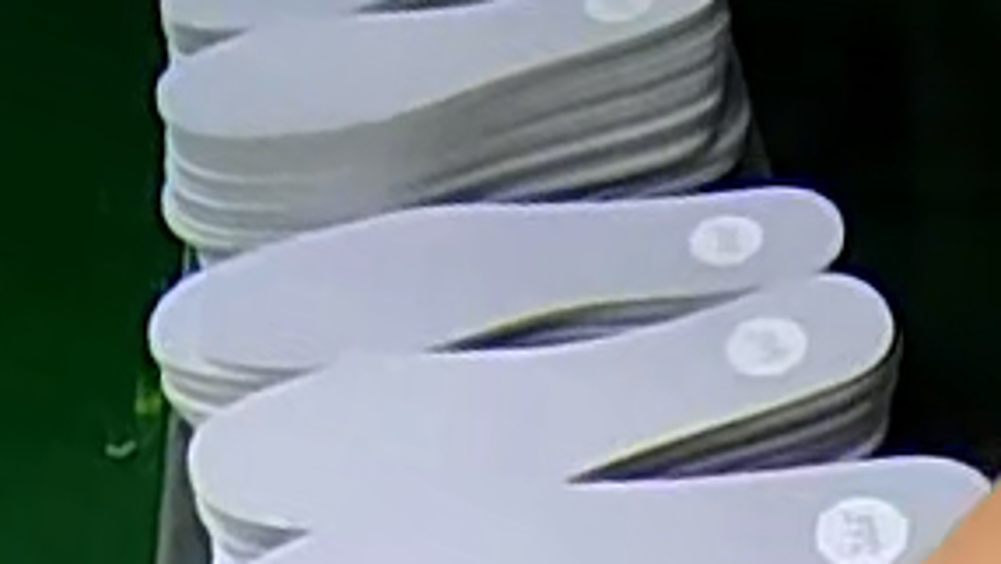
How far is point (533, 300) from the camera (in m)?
0.700
